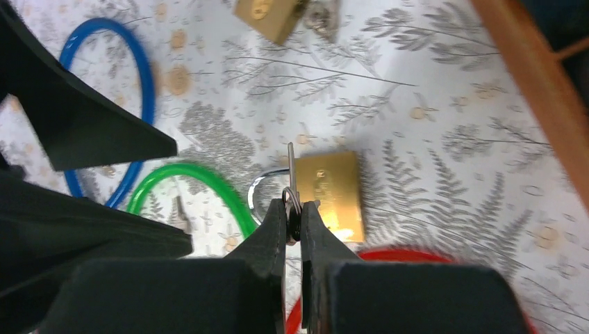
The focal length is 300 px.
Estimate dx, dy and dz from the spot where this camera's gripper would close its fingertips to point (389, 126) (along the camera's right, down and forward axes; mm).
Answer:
(67, -50, 66)

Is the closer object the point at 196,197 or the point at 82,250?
the point at 82,250

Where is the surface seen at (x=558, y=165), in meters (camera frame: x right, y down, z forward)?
(0.155, -0.003, 0.176)

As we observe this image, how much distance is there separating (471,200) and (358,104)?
0.332 feet

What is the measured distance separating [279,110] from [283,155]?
1.47 inches

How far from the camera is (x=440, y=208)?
0.673 feet

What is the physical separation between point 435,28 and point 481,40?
2.9 centimetres

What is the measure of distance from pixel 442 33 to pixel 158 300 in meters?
0.222

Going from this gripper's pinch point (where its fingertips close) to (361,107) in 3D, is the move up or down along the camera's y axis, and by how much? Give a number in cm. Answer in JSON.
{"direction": "up", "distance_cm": 6.5}

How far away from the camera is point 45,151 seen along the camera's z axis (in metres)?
0.185

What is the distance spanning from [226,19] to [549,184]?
0.891 feet

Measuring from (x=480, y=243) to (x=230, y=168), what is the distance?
0.206 meters

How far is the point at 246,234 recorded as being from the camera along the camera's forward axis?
0.875 feet

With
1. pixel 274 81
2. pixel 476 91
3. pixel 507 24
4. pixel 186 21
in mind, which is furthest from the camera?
pixel 186 21

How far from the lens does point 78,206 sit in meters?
0.114

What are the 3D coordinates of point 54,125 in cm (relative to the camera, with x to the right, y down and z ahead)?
(-14.5, -2.7, 17.7)

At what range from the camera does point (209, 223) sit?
29.5 cm

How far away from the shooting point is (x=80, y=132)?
0.606ft

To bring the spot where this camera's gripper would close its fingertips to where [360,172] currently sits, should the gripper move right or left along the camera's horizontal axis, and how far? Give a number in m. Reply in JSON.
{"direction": "right", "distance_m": 0.049}

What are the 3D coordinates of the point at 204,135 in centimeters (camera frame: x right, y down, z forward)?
(-8.9, -3.4, 28.8)

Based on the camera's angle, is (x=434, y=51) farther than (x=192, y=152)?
No

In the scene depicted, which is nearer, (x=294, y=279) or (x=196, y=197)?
(x=294, y=279)

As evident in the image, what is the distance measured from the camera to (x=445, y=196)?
0.203 meters

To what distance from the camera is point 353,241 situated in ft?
0.726

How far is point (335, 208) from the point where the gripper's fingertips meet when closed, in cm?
7.6

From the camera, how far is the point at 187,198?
0.999 ft

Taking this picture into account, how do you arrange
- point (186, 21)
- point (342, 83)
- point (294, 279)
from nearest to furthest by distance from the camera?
point (294, 279) → point (342, 83) → point (186, 21)
